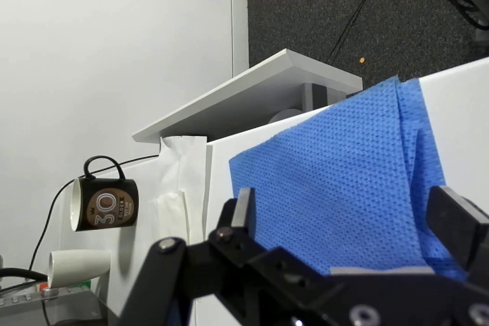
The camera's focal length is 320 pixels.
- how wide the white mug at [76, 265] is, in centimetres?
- I'd put it at 6.4 centimetres.
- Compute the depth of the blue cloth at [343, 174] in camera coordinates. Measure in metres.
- 0.208 metres.
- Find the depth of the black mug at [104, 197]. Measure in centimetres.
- Close to 52.0 centimetres.
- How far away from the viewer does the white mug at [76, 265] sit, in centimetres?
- Around 61.7 centimetres.
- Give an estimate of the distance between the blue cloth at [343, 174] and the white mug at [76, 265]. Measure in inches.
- About 24.8 inches, straight-line.
